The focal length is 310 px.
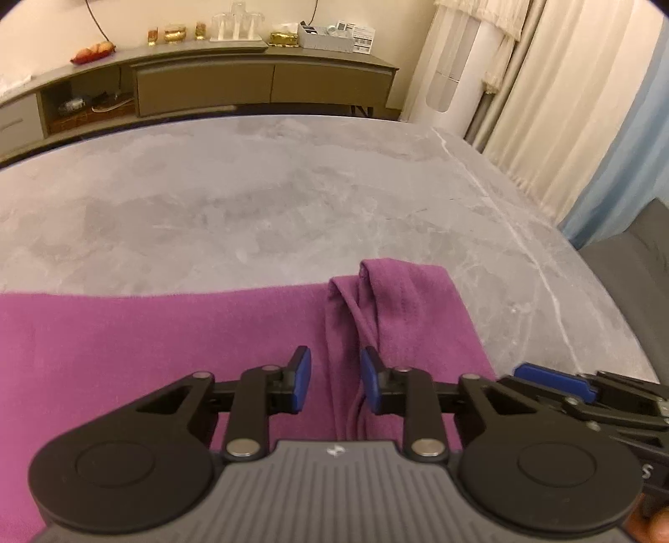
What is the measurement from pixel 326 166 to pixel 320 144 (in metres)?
0.056

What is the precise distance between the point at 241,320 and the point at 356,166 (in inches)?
9.82

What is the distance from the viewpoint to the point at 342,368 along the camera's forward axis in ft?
0.548

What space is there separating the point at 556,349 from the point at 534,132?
1.515m

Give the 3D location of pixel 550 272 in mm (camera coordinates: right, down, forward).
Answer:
(254, -15, 308)

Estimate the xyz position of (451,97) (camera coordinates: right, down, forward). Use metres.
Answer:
(0.588, -0.958, 1.309)

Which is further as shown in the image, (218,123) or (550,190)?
(550,190)

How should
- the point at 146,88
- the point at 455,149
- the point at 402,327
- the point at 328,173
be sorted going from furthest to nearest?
the point at 146,88
the point at 455,149
the point at 328,173
the point at 402,327

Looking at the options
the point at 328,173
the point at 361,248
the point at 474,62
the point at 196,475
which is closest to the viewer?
the point at 196,475

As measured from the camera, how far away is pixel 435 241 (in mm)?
289

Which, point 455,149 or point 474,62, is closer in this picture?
point 455,149

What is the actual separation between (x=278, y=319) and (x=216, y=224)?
0.384ft

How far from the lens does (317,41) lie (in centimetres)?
115.5

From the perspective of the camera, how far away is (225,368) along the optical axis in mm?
160

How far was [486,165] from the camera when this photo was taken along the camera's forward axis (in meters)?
0.470

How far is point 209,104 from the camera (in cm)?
104.6

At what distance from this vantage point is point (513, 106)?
1.259 metres

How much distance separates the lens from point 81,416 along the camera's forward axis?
124mm

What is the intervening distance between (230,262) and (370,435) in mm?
154

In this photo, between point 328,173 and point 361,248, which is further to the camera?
point 328,173

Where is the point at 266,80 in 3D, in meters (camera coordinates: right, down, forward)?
(-0.283, -0.839, 1.057)

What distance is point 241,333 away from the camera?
174 millimetres

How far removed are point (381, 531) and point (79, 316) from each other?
0.214 metres
